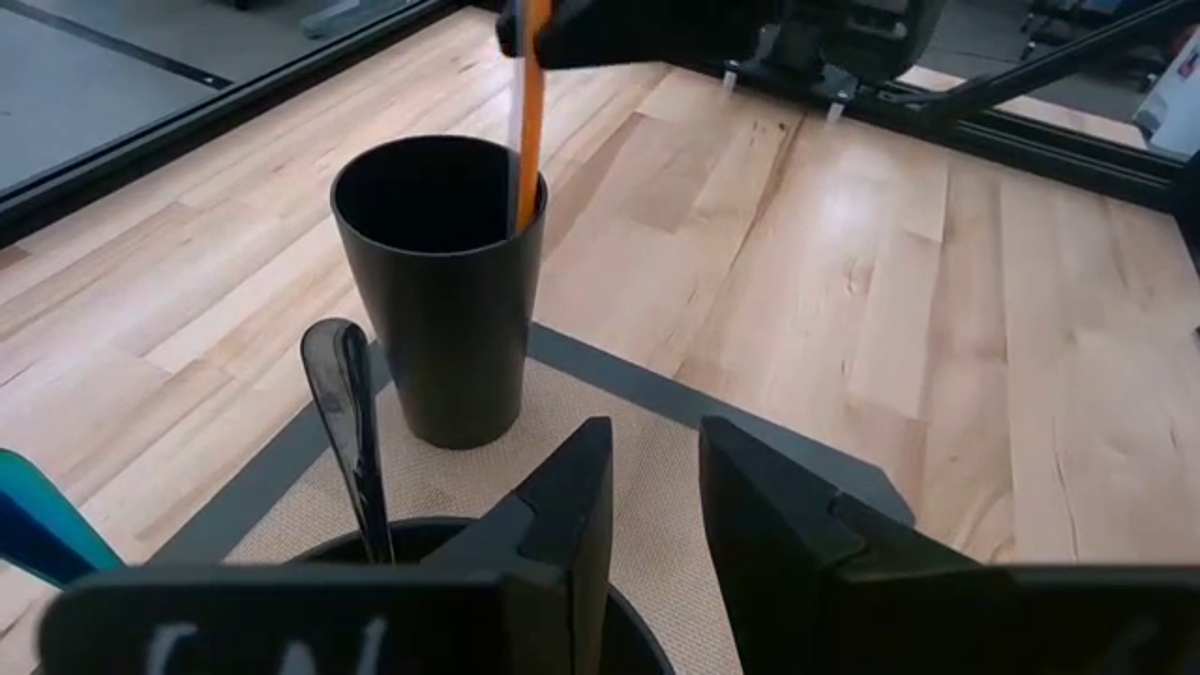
Any cup in view? True or false? True
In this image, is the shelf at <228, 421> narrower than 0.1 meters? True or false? I can't find the shelf in this picture.
